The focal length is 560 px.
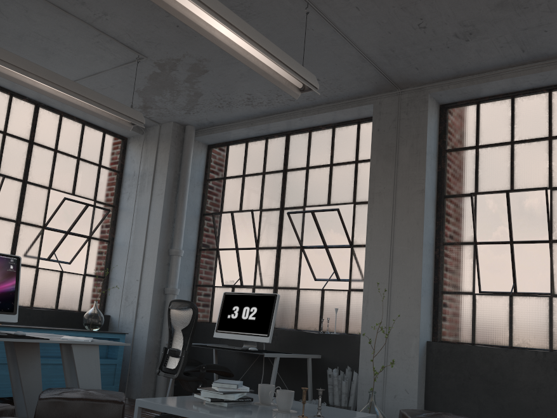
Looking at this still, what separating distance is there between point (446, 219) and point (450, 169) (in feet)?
1.56

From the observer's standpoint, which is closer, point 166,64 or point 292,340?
point 166,64

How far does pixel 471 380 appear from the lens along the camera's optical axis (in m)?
4.66

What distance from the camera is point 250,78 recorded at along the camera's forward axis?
551 centimetres

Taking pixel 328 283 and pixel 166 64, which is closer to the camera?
pixel 166 64

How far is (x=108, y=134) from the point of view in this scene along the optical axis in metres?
7.06

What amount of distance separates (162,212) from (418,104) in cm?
312

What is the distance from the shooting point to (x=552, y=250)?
15.4ft

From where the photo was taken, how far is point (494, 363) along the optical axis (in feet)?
15.0

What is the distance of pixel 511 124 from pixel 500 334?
1.87 metres

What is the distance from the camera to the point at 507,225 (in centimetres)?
489

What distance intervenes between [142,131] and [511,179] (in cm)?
437

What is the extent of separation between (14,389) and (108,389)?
1586 millimetres

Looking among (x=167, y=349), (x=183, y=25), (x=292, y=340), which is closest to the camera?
(x=183, y=25)

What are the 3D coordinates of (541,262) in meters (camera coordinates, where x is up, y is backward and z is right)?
(-0.46, -4.77, 2.22)

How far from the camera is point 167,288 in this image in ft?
21.2

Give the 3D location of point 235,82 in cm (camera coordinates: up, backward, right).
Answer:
(125, -562, -43)

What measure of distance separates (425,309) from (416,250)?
529 mm

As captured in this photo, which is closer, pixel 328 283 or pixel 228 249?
pixel 228 249

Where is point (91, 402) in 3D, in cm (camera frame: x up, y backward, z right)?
(-107, -305, -103)

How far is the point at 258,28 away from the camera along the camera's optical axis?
4.60m

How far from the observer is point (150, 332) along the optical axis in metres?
6.31

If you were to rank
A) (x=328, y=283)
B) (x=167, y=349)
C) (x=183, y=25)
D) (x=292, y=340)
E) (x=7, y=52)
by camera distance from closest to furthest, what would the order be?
1. (x=7, y=52)
2. (x=183, y=25)
3. (x=167, y=349)
4. (x=292, y=340)
5. (x=328, y=283)
